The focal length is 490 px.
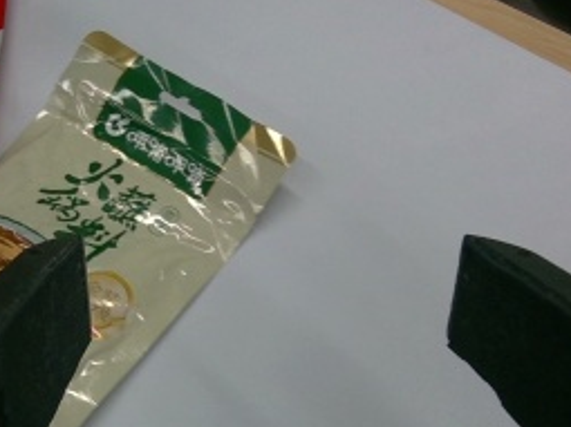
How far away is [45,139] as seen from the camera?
0.764ft

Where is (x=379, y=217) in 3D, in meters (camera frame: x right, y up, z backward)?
(0.046, -0.002, -0.250)

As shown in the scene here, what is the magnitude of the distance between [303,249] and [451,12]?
0.250m

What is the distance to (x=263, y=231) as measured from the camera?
233mm

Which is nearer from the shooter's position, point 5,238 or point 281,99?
point 5,238

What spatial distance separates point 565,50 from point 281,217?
30.5 centimetres

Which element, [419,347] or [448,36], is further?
[448,36]

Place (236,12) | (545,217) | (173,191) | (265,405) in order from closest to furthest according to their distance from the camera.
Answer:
(265,405)
(173,191)
(545,217)
(236,12)

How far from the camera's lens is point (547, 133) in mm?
311

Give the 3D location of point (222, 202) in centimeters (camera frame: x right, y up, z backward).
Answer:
(-3.0, 0.5, -23.1)

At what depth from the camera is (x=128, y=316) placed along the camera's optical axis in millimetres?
190

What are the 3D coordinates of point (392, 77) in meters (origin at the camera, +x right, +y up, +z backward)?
(0.067, 0.087, -0.323)

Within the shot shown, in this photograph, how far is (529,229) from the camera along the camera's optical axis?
26.2 cm

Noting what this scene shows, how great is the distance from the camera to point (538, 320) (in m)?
0.081

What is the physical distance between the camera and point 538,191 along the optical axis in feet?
0.918

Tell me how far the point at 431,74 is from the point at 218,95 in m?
0.141

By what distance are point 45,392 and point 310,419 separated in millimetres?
132

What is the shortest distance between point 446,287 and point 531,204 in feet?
0.258

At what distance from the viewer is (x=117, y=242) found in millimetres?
208

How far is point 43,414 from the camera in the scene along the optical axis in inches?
2.81

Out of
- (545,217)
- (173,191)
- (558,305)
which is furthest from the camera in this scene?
(545,217)

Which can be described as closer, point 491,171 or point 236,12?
point 491,171

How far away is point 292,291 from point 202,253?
4.4 centimetres
